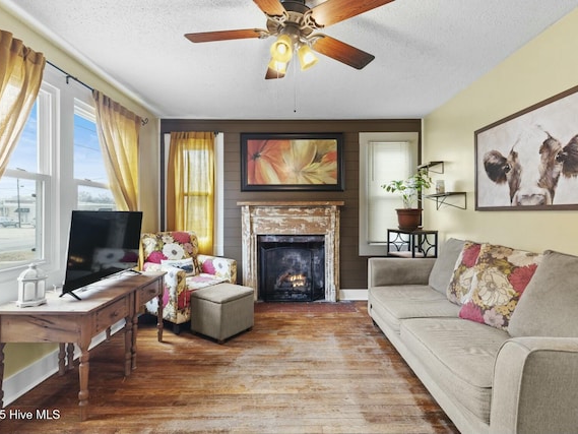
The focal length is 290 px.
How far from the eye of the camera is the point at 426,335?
1798mm

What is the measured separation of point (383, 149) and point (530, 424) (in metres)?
3.44

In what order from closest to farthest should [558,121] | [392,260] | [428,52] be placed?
[558,121] < [428,52] < [392,260]

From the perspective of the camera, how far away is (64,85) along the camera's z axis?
239 cm

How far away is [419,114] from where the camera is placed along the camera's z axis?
3.86 m

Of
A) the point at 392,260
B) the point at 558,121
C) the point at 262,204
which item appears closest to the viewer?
the point at 558,121

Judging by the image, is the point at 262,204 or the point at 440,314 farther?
the point at 262,204

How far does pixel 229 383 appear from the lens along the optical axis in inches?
81.8

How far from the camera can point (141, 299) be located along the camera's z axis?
7.53 ft

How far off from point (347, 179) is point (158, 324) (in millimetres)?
2900

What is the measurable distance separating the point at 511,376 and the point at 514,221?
1.65 meters

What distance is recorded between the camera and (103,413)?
1788mm

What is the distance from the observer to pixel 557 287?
1.57 metres

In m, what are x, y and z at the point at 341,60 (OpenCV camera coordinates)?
(0.36, -1.06, 1.94)

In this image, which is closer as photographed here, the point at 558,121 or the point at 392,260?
the point at 558,121

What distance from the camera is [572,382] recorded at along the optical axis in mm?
1105

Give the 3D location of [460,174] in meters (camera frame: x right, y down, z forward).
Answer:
(1.88, -0.47, 3.09)

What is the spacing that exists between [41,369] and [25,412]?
36 centimetres

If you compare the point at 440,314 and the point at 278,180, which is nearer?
the point at 440,314

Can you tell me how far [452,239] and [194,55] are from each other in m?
2.95

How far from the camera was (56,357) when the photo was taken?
2269 millimetres

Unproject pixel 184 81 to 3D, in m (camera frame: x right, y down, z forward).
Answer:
(-1.04, -1.35, 2.87)

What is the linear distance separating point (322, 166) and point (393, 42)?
1.96m
